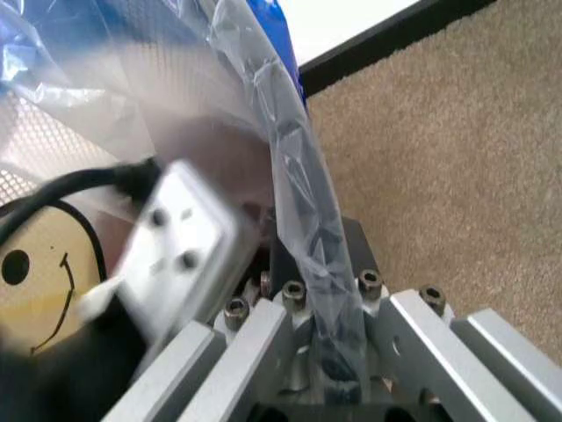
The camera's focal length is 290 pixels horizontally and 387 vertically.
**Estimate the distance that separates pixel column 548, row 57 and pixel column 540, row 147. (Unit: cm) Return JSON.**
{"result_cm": 8.7}

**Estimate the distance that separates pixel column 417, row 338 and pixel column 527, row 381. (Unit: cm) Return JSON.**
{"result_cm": 2.1}

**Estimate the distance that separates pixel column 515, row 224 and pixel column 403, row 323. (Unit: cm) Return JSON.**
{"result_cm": 34.1}

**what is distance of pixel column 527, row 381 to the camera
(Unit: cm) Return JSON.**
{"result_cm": 6.0}

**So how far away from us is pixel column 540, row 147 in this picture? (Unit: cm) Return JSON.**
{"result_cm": 32.6}

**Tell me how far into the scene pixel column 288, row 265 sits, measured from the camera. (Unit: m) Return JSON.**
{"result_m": 0.103}

